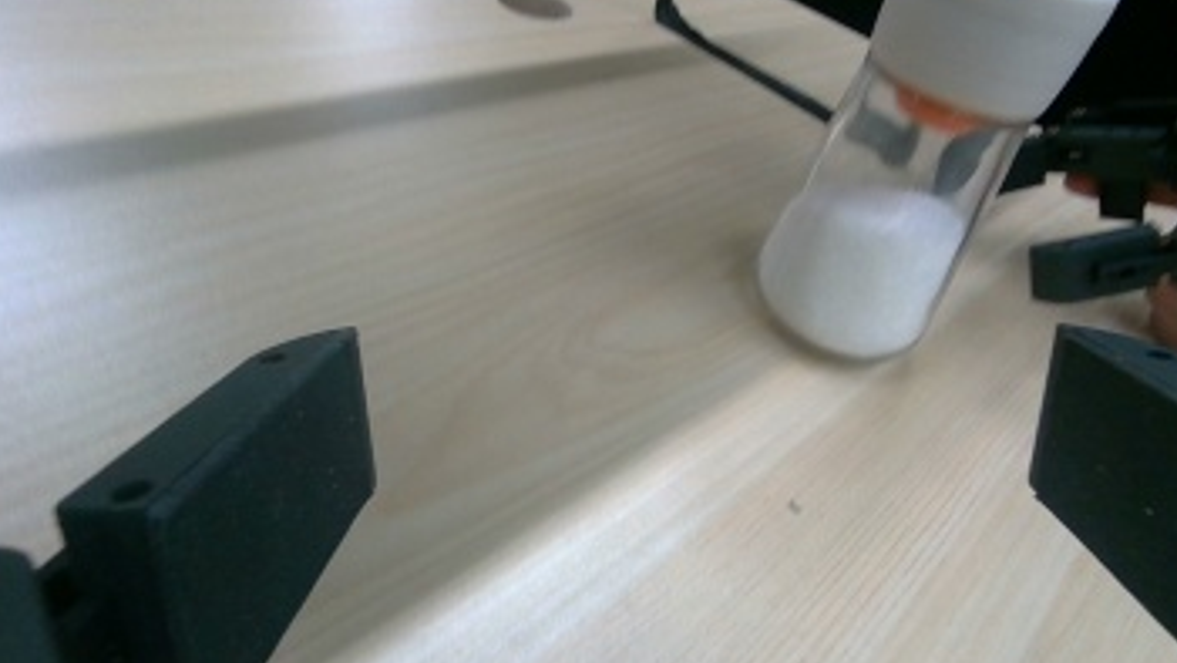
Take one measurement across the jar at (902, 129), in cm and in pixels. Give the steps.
Real size: about 4.9 cm
Edges: (843, 100), (999, 178)
Apparent size = sqrt((999 - 843)^2 + (178 - 100)^2) = 174 px
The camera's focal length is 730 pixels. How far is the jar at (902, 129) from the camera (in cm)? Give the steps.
Distance = focal length * real size / apparent size = 730 * 4.9 / 174 = 20.6 cm
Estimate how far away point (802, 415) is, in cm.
21.0
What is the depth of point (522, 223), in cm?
24.8
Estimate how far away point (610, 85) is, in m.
0.35
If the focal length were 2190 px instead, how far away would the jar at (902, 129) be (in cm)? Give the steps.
Distance = focal length * real size / apparent size = 2190 * 4.9 / 174 = 61.7 cm
